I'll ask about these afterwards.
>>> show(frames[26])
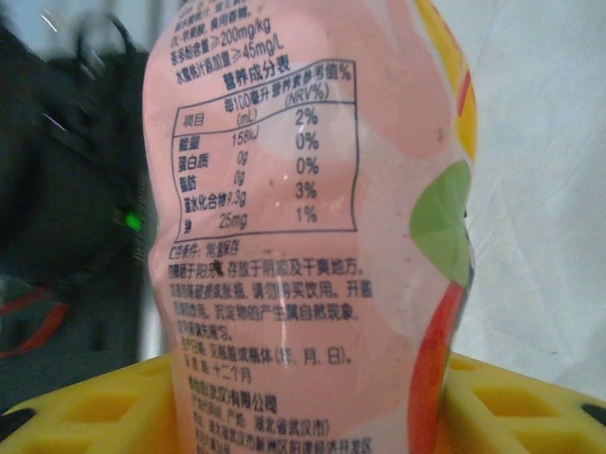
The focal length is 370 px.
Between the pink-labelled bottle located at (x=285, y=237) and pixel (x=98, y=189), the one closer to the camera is the pink-labelled bottle located at (x=285, y=237).
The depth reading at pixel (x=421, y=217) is six centimetres.
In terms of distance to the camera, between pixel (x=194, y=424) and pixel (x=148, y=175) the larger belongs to pixel (x=148, y=175).
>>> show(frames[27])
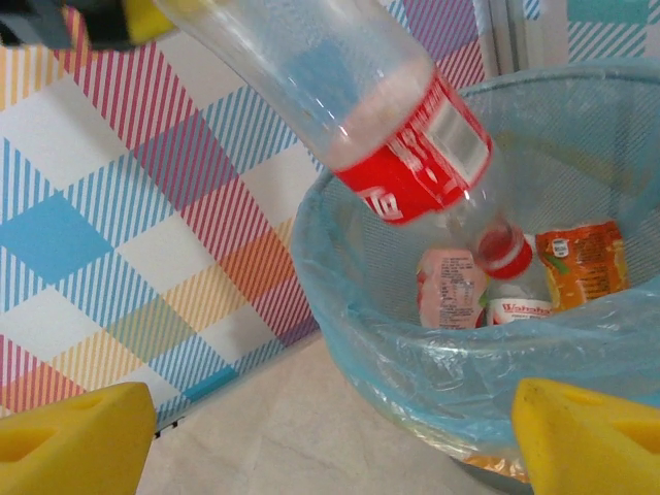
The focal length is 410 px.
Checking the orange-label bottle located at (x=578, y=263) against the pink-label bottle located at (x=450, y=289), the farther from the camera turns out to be the pink-label bottle.
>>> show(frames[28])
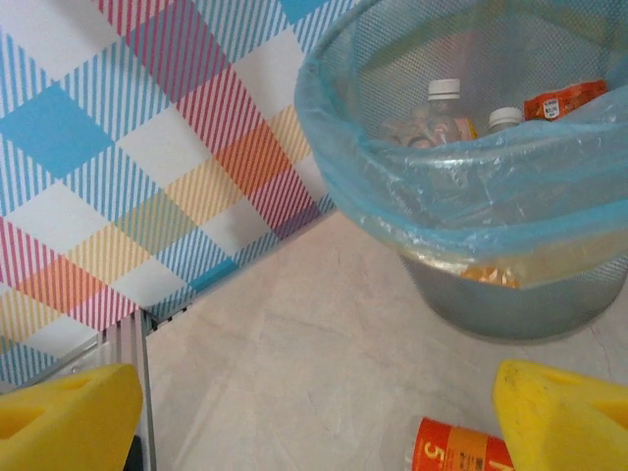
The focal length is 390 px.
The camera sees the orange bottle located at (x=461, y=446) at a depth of thirty centimetres.
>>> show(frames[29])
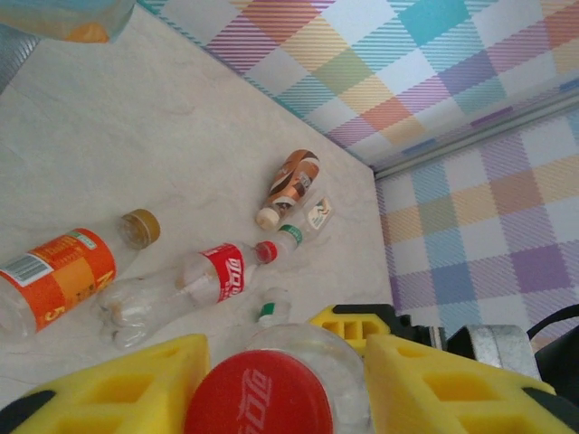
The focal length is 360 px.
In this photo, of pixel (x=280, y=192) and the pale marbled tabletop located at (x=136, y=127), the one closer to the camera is the pale marbled tabletop located at (x=136, y=127).
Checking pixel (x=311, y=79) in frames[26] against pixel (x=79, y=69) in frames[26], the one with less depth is pixel (x=311, y=79) in frames[26].
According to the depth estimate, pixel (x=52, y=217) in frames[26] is fourteen centimetres from the camera.
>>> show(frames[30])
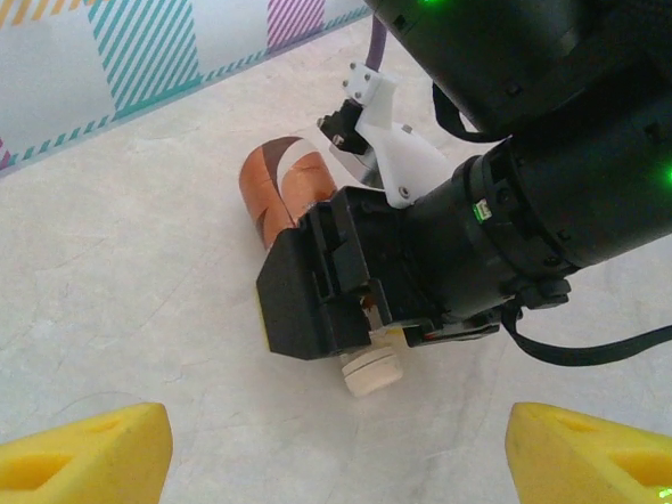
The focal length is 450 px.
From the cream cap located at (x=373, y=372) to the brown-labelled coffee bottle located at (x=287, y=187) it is twelve centimetres.
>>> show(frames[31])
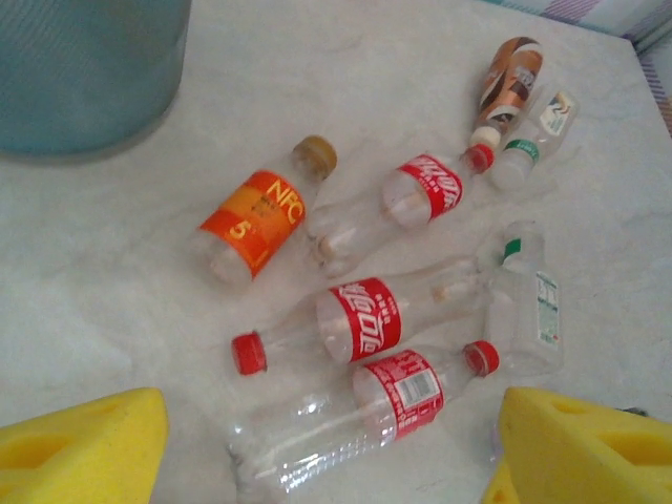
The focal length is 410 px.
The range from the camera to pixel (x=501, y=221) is forty-eight centimetres.
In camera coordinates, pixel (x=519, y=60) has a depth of fifty centimetres.
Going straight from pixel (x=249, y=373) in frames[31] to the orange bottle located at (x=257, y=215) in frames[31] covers twelve centimetres.
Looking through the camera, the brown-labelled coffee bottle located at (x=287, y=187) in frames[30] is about twenty-seven centimetres away.
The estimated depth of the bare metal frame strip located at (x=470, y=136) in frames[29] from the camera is eighty-five centimetres.
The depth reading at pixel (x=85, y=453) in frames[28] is seven centimetres.
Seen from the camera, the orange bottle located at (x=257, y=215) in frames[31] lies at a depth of thirty-one centimetres.
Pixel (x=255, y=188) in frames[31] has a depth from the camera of thirty-two centimetres.
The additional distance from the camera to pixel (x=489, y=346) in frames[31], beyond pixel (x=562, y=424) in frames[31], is thirty centimetres.
